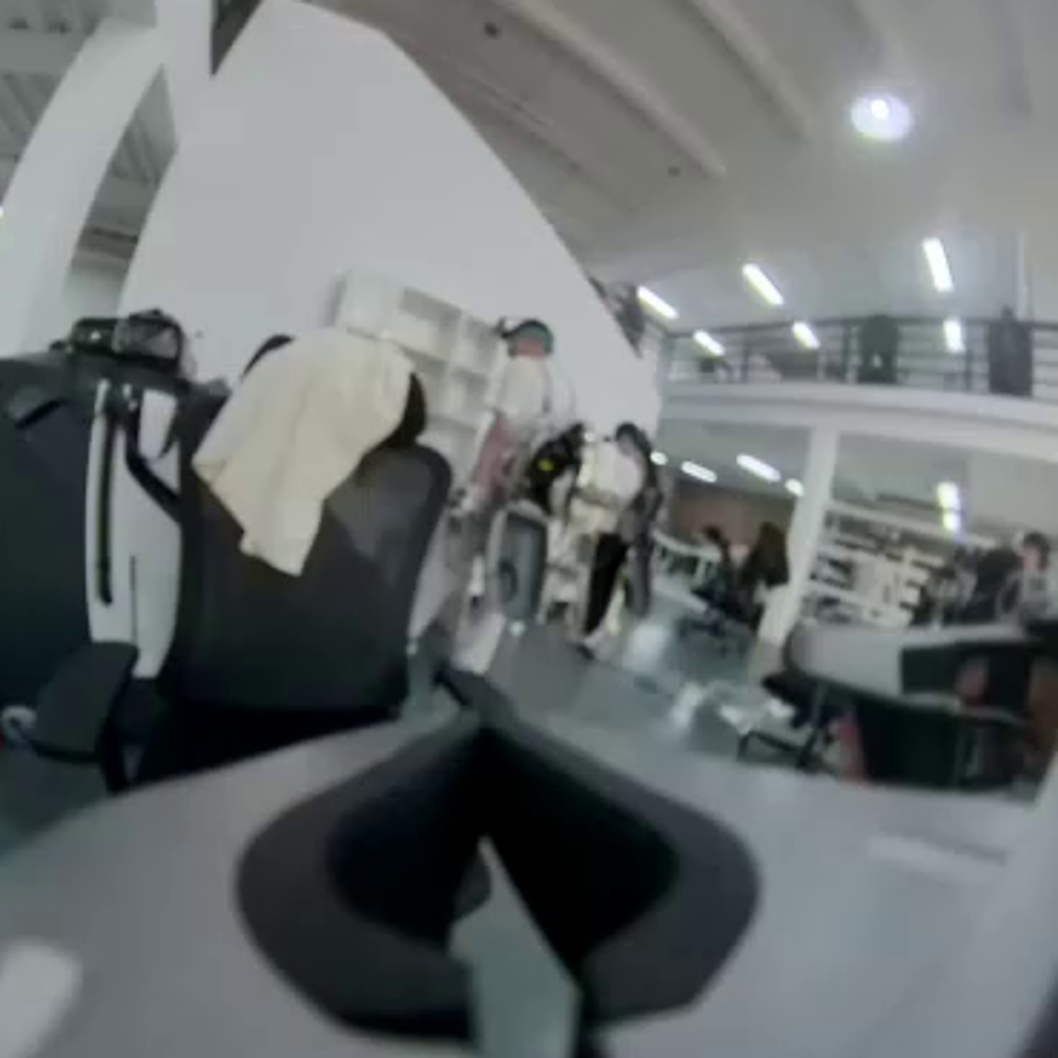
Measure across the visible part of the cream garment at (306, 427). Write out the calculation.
Real span ≈ 25.1 cm
Opposite edges: (242, 382), (360, 464)
Apparent span = √((360 - 242)² + (464 - 382)²) = 144 px
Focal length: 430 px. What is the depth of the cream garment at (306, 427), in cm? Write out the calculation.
Depth = focal length × real span / apparent span = 430 × 25.1 / 144 = 75.0 cm
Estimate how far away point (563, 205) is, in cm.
576.2
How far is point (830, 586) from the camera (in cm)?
395.5
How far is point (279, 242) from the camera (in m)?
2.010
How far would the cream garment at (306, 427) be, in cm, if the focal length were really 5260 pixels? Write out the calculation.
Depth = focal length × real span / apparent span = 5260 × 25.1 / 144 = 916.8 cm
